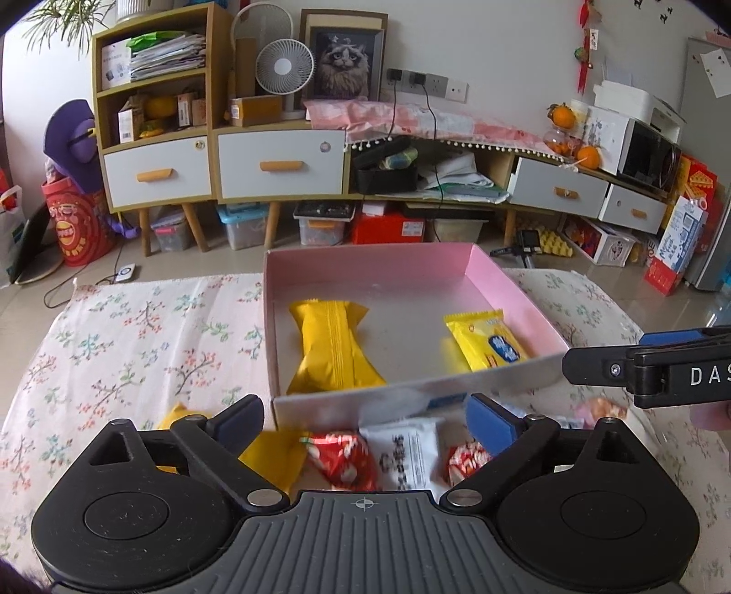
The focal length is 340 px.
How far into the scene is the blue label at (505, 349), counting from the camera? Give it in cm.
Maybe 29 cm.
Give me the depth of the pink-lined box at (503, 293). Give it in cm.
36 cm, roughly.
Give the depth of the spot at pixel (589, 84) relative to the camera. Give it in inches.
I'd estimate 39 in.
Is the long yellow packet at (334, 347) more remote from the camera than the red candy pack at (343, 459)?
yes
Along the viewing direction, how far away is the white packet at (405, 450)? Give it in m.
Maybe 0.22 m.
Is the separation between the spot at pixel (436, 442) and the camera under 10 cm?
no
